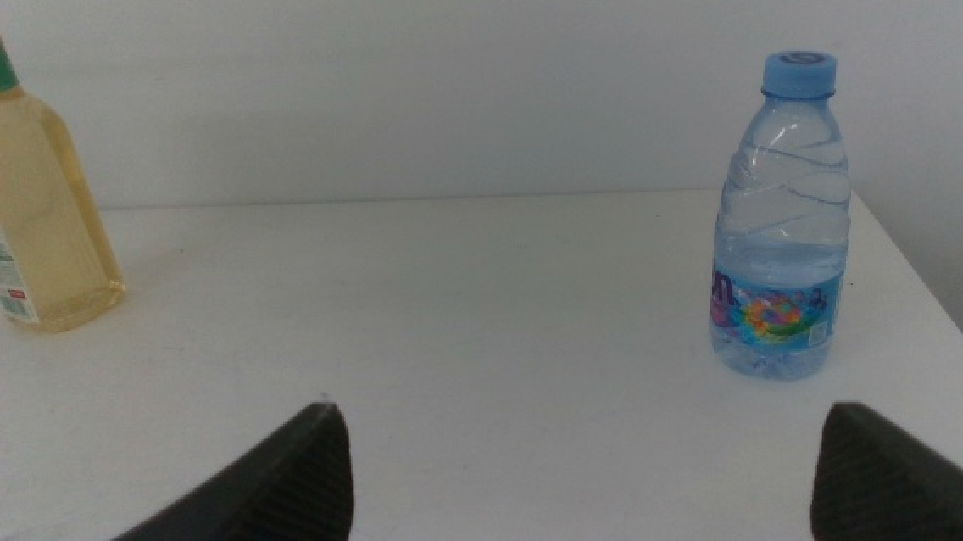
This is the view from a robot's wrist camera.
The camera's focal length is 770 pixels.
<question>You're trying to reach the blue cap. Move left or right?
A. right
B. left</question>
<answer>A</answer>
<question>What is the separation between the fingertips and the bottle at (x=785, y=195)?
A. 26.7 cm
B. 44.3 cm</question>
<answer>A</answer>
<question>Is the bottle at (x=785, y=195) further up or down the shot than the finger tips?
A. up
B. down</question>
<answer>A</answer>
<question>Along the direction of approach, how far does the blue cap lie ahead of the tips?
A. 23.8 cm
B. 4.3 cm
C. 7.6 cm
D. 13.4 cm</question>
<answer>A</answer>
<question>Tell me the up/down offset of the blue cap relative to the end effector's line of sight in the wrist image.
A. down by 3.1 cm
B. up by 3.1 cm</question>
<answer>B</answer>
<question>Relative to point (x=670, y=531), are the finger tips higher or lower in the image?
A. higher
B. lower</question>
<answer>A</answer>
